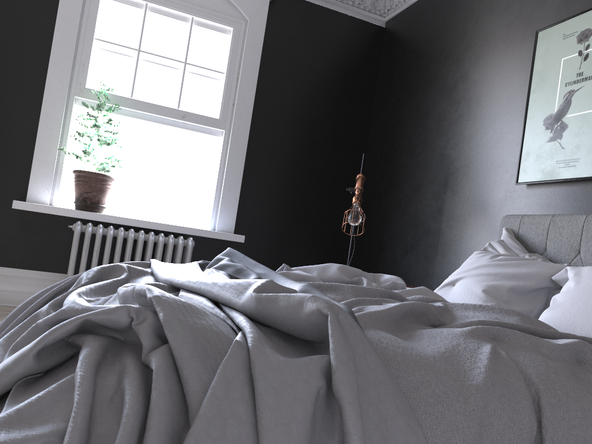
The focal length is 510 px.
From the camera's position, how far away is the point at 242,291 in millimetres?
1198

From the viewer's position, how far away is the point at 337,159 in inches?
220

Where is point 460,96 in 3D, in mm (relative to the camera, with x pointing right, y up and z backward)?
(1380, 1136, -4299)

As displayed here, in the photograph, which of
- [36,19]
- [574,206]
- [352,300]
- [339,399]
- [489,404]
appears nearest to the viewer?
[339,399]

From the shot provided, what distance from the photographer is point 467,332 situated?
4.92 feet

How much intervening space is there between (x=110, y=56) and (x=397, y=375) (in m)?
4.41

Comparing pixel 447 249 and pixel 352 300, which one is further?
pixel 447 249

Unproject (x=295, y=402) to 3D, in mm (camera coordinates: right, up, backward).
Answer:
(-1, -294, -883)

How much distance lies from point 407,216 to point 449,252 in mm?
737

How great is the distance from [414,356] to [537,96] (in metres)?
2.85

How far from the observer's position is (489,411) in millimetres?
1179

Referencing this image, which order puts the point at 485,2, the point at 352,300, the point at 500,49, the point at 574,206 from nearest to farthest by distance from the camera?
1. the point at 352,300
2. the point at 574,206
3. the point at 500,49
4. the point at 485,2

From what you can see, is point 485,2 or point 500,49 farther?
point 485,2

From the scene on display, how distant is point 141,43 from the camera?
4728 millimetres

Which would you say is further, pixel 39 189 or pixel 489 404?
pixel 39 189

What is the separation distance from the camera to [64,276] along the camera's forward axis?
4.62 m

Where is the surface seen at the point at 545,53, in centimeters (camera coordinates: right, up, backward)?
(167, 120, -344)

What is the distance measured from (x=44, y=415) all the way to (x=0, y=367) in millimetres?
202

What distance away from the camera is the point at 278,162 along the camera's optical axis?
534 centimetres

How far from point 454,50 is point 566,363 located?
3.64 m

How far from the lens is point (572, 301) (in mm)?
2136

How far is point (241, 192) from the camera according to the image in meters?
5.20

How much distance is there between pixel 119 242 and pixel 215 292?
3418mm
